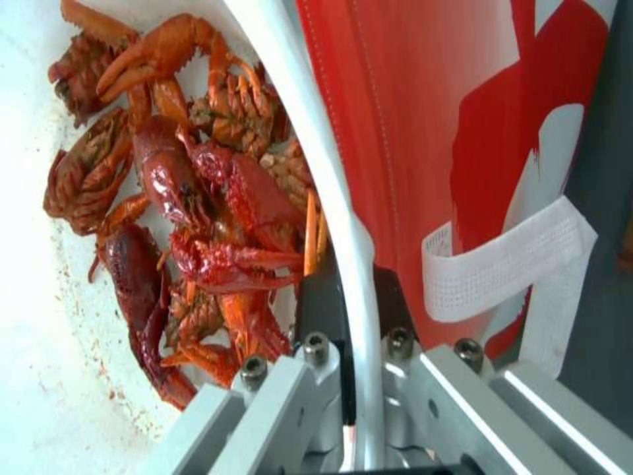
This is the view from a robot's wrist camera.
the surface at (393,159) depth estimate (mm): 159
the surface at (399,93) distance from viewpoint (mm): 157
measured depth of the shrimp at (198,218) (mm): 142
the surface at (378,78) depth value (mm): 148
